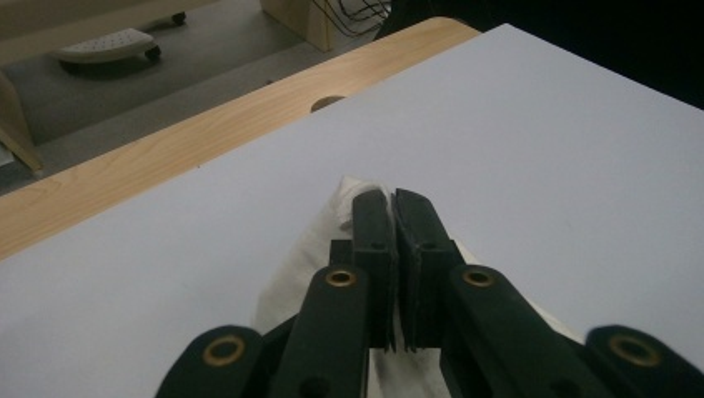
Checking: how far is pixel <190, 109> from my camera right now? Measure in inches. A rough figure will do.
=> 52
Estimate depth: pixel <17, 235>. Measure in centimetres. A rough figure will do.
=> 28
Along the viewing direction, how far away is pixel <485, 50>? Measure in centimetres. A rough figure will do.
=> 40
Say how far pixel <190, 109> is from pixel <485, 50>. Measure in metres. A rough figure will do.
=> 1.20
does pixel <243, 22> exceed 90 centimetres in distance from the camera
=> Yep.
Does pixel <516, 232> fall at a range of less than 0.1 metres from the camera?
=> Nope.
